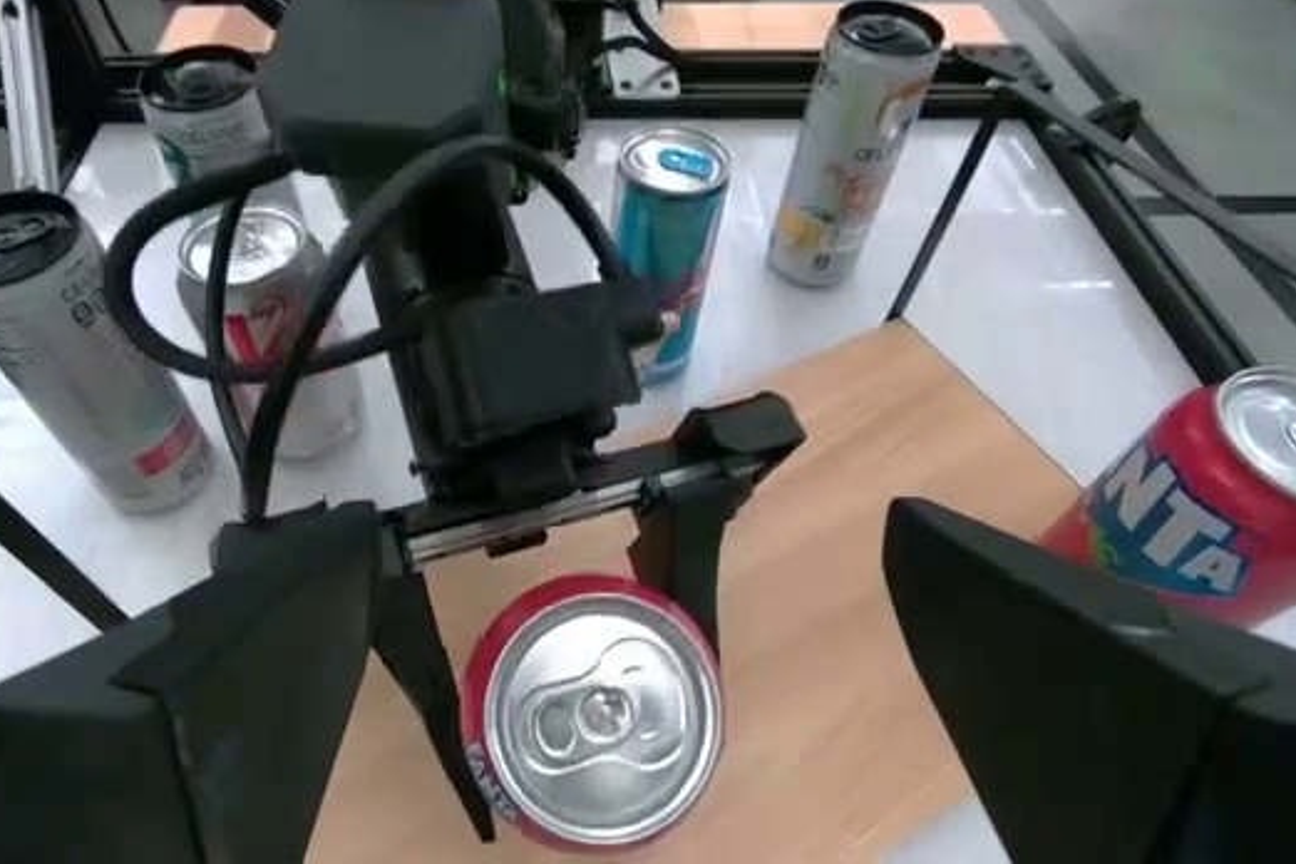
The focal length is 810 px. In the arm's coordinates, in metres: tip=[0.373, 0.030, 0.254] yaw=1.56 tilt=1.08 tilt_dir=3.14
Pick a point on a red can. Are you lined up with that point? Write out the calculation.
Red can: pixel (592, 701)
Where the gripper would land if lowered vertically: (609, 778)
Error right in the image ≈ -0.004 m
Error up in the image ≈ 0.017 m
Image right, in the arm's axes = (cos(yaw), sin(yaw)) = (cos(1.56), sin(1.56)) = (0.011, 1.000)
Image up, in the arm's axes = (-sin(yaw), cos(yaw)) = (-1.000, 0.011)
Move = error right · image right + error up · image up = -0.004 · (0.011, 1.000) + 0.017 · (-1.000, 0.011) = (-0.017, -0.004) m
Goal = tip + move = (0.373, 0.030) + (-0.017, -0.004) = (0.356, 0.026) m
Distance to move = √((-0.017)² + (-0.004)²) = 0.017 m
Lined up (within 0.02 m)? 0.017 < 0.02, so yes
